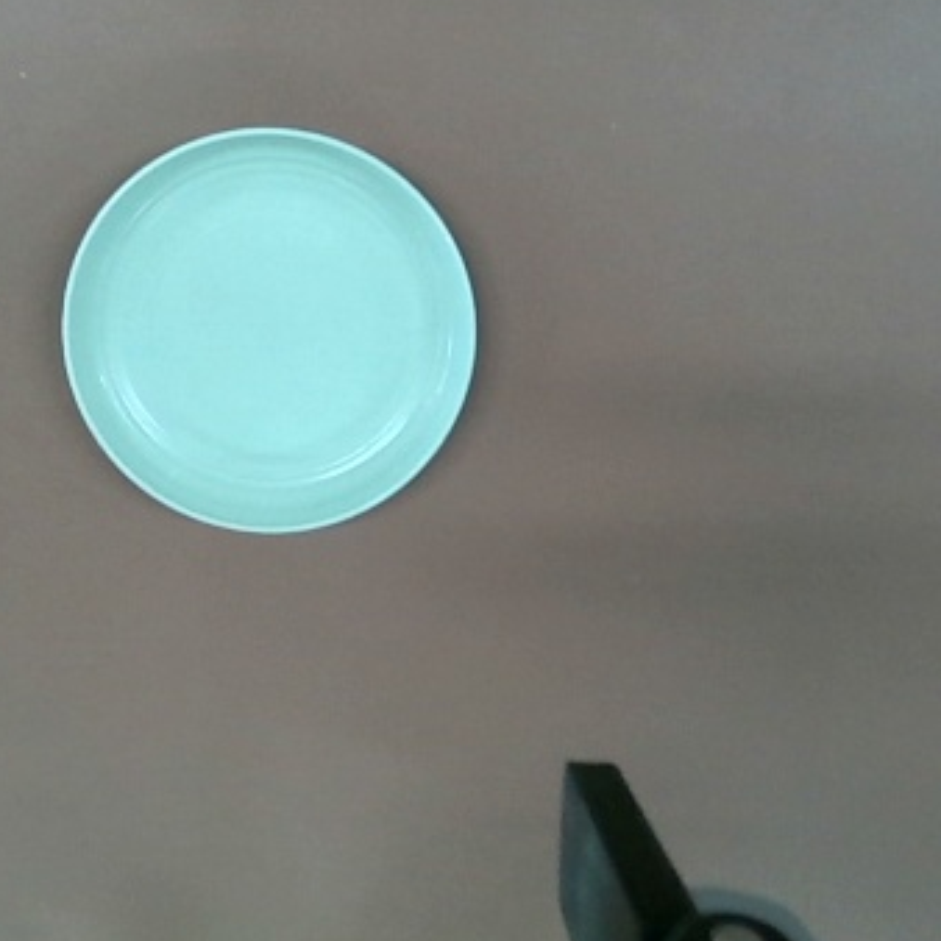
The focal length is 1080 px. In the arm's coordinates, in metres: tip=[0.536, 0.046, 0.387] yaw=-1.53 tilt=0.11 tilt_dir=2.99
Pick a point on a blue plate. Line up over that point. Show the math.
Blue plate: pixel (268, 321)
Spot straight below the gripper: (313, 344)
Error right in the image ≈ -0.023 m
Error up in the image ≈ 0.012 m
Image right, in the arm's axes = (cos(yaw), sin(yaw)) = (cos(-1.53), sin(-1.53)) = (0.041, -0.999)
Image up, in the arm's axes = (-sin(yaw), cos(yaw)) = (0.999, 0.041)
Move = error right * image right + error up * image up = -0.023 * (0.041, -0.999) + 0.012 * (0.999, 0.041) = (0.011, 0.023) m
Target = tip + move = (0.536, 0.046) + (0.011, 0.023) = (0.547, 0.069) m
Length of the move = sqrt(0.011^2 + 0.023^2) = 0.025 m
Lined up before the move (within 0.02 m)? 0.025 >= 0.02, so no
